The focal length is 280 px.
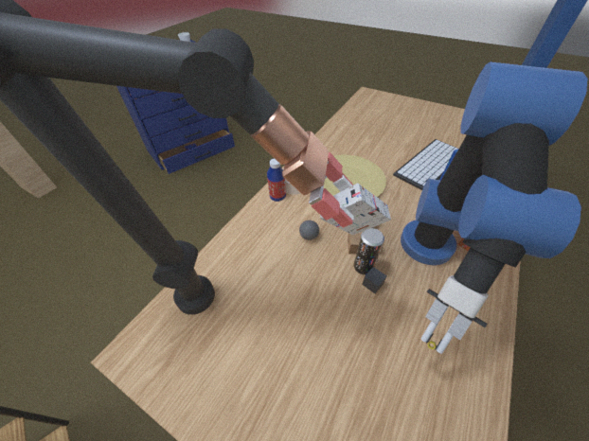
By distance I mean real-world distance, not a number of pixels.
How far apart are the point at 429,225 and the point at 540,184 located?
30.0cm

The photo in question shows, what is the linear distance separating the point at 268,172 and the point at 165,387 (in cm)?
58.8

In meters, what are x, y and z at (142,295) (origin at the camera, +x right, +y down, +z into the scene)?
(-0.762, 0.377, 1.418)

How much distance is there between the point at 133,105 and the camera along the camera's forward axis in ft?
5.643

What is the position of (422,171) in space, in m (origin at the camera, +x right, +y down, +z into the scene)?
(0.449, -0.171, 0.979)

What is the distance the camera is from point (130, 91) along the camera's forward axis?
1657mm

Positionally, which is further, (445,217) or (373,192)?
(373,192)

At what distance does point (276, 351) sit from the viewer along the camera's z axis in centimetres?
61.1

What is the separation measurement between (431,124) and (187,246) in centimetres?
113.8

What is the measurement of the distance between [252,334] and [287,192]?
47.1 centimetres

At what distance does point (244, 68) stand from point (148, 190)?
1896mm

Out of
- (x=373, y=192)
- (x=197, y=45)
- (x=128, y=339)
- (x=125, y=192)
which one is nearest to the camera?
(x=197, y=45)

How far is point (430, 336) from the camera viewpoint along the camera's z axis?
19.81 inches

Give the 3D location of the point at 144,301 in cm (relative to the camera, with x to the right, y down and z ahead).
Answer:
(-74.2, 40.0, 139.7)

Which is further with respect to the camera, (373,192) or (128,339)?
(373,192)

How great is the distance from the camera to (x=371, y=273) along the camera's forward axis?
68.9 centimetres

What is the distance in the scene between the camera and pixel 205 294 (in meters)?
0.665

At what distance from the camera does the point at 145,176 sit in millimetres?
2044

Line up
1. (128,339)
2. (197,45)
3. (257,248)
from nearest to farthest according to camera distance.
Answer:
(197,45), (128,339), (257,248)

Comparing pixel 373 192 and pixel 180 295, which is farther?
pixel 373 192

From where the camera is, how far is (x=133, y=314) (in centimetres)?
135.3

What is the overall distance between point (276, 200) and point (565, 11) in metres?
1.400

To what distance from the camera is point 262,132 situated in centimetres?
33.8
